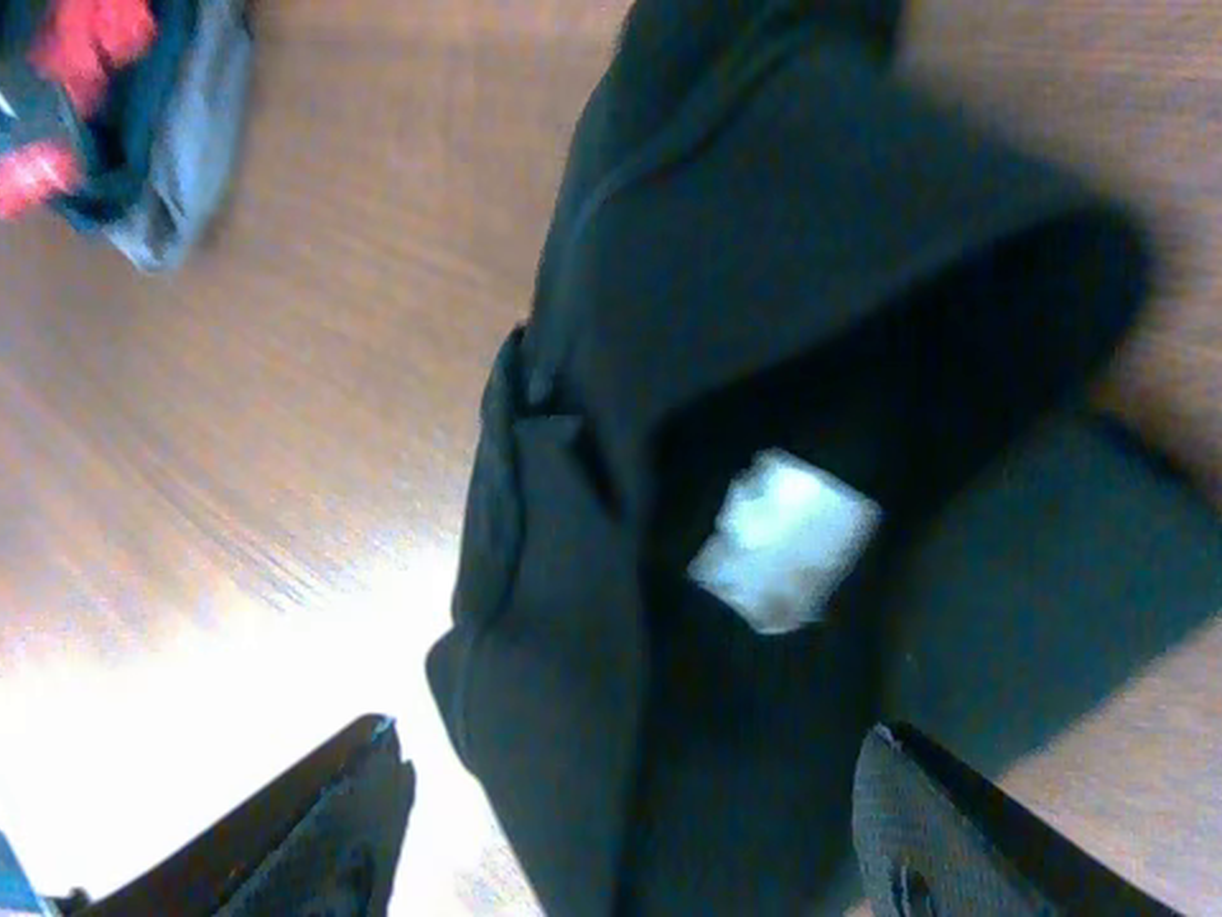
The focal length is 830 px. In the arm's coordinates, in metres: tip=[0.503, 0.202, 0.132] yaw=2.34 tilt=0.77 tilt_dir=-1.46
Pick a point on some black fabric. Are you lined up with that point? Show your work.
Black fabric: at (843, 284)
Spot straight below the gripper: (903, 633)
Gap right in the picture ≈ 0.015 m, ignoring height (the point only appears left of the landing spot because of the viewpoint)
Gap up in the picture ≈ 0.058 m
Picture right, in the arm's axes = (cos(yaw), sin(yaw)) = (cos(2.34), sin(2.34)) = (-0.696, 0.718)
Picture up, in the arm's axes = (-sin(yaw), cos(yaw)) = (-0.718, -0.696)
Move = gap right * picture right + gap up * picture up = 0.015 * (-0.696, 0.718) + 0.058 * (-0.718, -0.696) = (-0.052, -0.030) m
New position = tip + move = (0.503, 0.202) + (-0.052, -0.030) = (0.451, 0.172) m
Distance to move = sqrt((-0.052)^2 + (-0.030)^2) = 0.060 m
Lined up (within 0.02 m)? 0.060 >= 0.02, so no
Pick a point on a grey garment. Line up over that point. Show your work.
Grey garment: at (159, 230)
Spot straight below the gripper: (903, 633)
Gap right in the picture ≈ -0.402 m
Gap up in the picture ≈ 0.158 m
Picture right, in the arm's axes = (cos(yaw), sin(yaw)) = (cos(2.34), sin(2.34)) = (-0.696, 0.718)
Picture up, in the arm's axes = (-sin(yaw), cos(yaw)) = (-0.718, -0.696)
Move = gap right * picture right + gap up * picture up = -0.402 * (-0.696, 0.718) + 0.158 * (-0.718, -0.696) = (0.166, -0.399) m
New position = tip + move = (0.503, 0.202) + (0.166, -0.399) = (0.669, -0.197) m
Distance to move = sqrt(0.166^2 + (-0.399)^2) = 0.432 m
Lined up before moving (within 0.02 m)? 0.432 >= 0.02, so no
